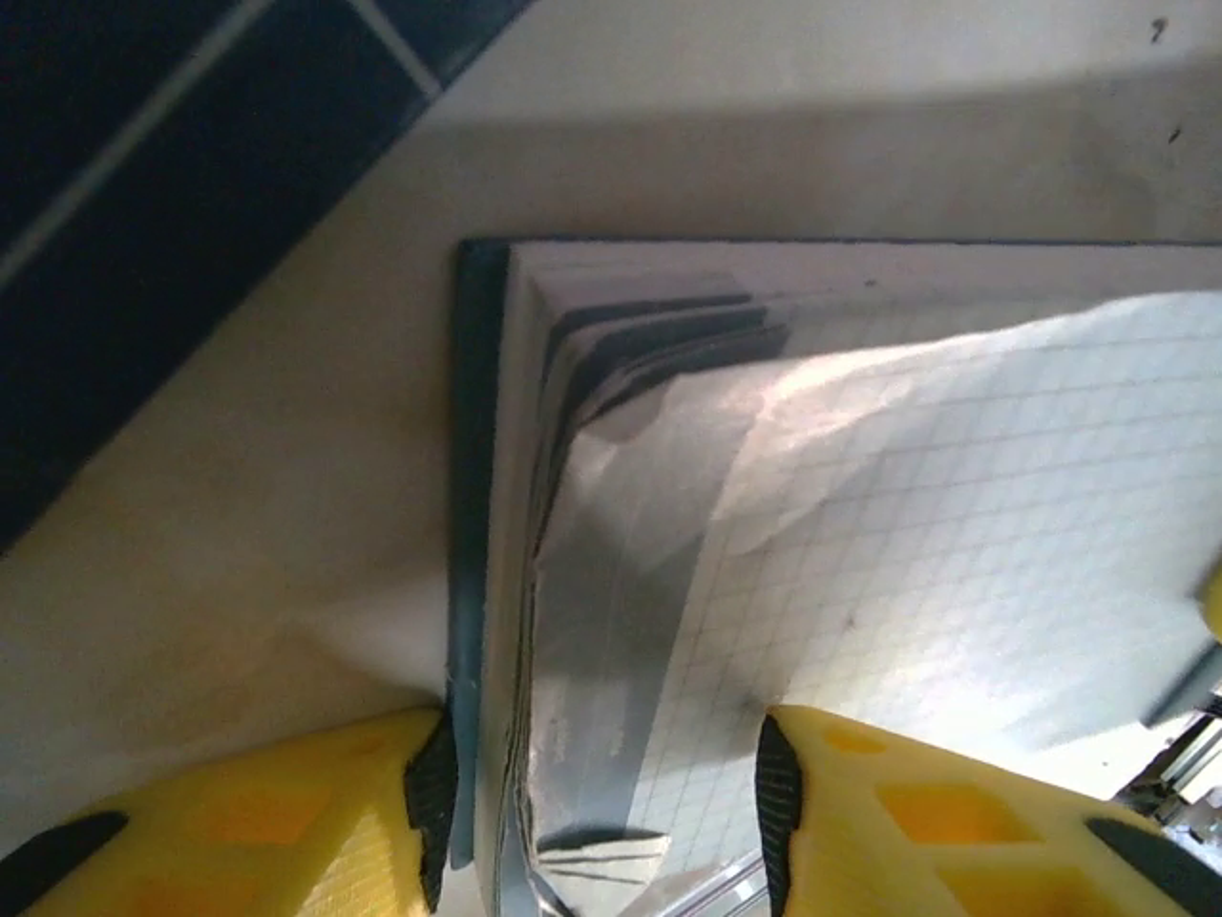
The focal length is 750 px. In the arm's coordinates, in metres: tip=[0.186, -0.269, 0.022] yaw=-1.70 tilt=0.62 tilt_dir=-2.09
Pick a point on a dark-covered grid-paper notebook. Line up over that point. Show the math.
Dark-covered grid-paper notebook: at (917, 516)
Spot straight below the gripper: (604, 739)
Gap right in the picture ≈ 0.031 m
Gap up in the picture ≈ 0.031 m
Picture right, in the arm's axes = (cos(yaw), sin(yaw)) = (cos(-1.70), sin(-1.70)) = (-0.129, -0.992)
Picture up, in the arm's axes = (-sin(yaw), cos(yaw)) = (0.992, -0.129)
Move = gap right × picture right + gap up × picture up = 0.031 × (-0.129, -0.992) + 0.031 × (0.992, -0.129) = (0.027, -0.035) m
Goal = tip + move = (0.186, -0.269) + (0.027, -0.035) = (0.213, -0.304) m
Length of the move = √(0.027² + (-0.035)²) = 0.044 m
Lined up before moving (within 0.02 m)? 0.044 ≥ 0.02, so no
